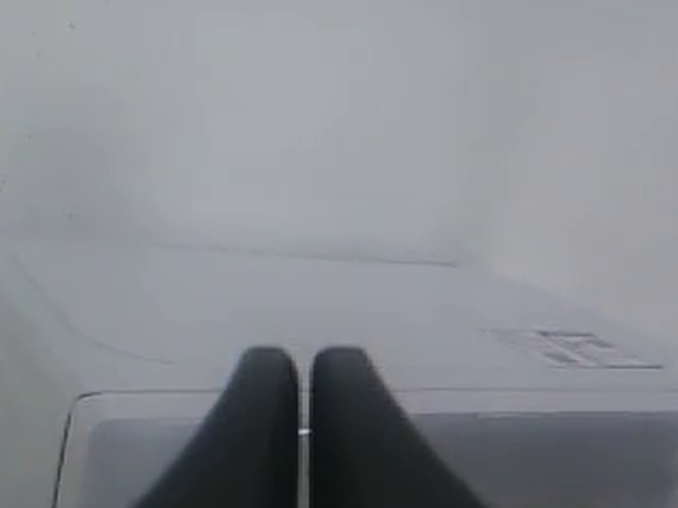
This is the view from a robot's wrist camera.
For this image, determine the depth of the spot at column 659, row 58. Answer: 90.4 centimetres, roughly.
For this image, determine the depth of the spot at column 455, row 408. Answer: 52.5 centimetres, roughly.
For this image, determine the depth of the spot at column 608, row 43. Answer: 87.3 centimetres, roughly.
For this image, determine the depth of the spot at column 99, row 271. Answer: 63.7 centimetres, roughly.
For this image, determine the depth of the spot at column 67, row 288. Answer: 58.6 centimetres, roughly.
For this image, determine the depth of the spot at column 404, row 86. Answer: 79.3 centimetres, roughly.
